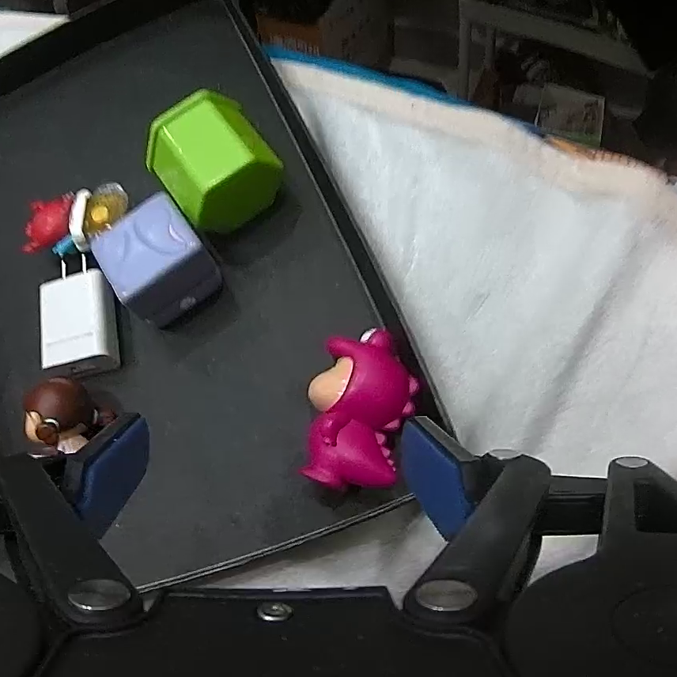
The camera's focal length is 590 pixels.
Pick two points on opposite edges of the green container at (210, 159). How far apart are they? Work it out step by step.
Actual size ~ 6.7 cm
Opposite edges: (171, 107), (253, 217)
Size in pixels = sqrt((253 - 171)**2 + (217 - 107)**2) = 137 px
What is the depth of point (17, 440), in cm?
26.8
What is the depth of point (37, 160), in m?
0.35
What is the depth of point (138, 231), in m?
0.26
